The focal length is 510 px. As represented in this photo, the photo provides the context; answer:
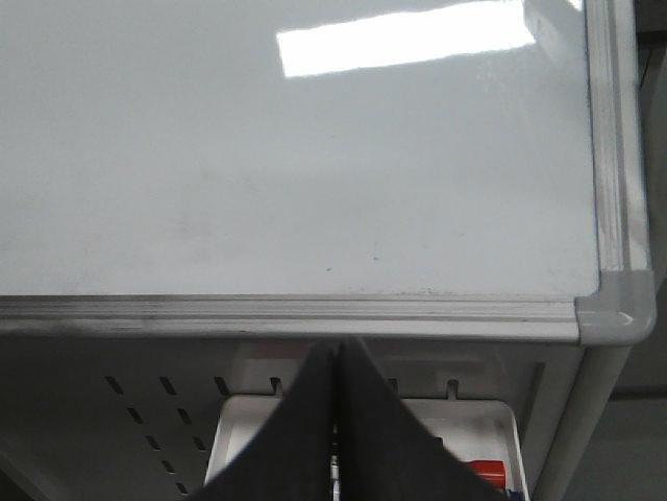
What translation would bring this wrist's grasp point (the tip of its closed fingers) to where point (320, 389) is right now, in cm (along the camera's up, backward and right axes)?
(0.6, 2.8, -0.4)

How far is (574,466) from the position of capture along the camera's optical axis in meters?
0.375

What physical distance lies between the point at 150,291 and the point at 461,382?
209 mm

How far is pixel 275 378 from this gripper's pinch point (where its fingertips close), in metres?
0.243

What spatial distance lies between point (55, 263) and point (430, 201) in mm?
184

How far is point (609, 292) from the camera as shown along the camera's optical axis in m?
0.223

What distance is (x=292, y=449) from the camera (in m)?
0.072

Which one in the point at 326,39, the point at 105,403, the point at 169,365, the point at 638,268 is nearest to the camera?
the point at 638,268

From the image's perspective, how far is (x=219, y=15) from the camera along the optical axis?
0.253 metres

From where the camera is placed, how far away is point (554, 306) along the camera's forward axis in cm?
22.6

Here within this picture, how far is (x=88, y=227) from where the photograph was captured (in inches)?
9.89

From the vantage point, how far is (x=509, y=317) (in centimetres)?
22.7

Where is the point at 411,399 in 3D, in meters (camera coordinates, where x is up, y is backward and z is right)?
(-0.113, -0.363, 0.052)

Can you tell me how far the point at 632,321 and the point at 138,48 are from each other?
0.861 feet

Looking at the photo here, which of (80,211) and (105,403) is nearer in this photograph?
(80,211)

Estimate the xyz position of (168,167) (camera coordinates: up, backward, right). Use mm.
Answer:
(35, -251, -83)

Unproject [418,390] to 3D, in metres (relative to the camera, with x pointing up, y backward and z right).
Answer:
(-0.105, -0.357, 0.056)

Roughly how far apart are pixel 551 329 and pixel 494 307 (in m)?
0.025

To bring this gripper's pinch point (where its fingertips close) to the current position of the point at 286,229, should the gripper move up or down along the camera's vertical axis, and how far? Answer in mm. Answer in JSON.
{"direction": "up", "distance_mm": 37}

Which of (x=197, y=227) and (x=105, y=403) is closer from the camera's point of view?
(x=197, y=227)

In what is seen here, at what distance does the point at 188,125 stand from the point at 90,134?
0.163 feet

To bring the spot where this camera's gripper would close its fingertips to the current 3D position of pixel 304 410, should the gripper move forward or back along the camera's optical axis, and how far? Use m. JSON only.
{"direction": "back", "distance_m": 0.034}

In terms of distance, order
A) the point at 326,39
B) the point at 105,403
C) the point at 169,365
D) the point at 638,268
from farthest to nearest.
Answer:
the point at 105,403 > the point at 169,365 > the point at 326,39 > the point at 638,268

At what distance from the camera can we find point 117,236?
0.250m

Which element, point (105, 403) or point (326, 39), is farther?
point (105, 403)

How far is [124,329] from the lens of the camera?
0.243 metres

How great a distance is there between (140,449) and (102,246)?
255 mm
